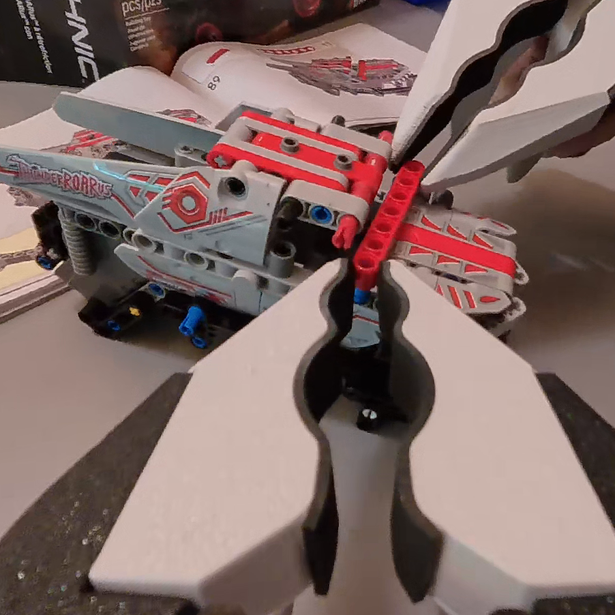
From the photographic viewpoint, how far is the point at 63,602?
0.06 metres

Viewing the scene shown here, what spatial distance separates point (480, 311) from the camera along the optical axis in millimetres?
154

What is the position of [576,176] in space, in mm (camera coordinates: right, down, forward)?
(170, -81, 328)

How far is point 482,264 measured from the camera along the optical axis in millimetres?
163

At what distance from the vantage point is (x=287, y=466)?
0.259 feet

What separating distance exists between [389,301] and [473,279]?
0.05 metres

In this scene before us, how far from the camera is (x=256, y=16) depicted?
399mm

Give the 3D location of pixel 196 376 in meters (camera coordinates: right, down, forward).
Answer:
(-0.018, 0.013, 0.099)

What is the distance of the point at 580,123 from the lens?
17.0 cm

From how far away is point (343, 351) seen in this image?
0.582ft

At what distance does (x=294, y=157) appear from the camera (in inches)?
6.57

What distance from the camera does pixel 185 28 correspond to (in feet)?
1.19

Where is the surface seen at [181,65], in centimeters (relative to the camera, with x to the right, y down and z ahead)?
(-7.5, -15.2, 36.6)
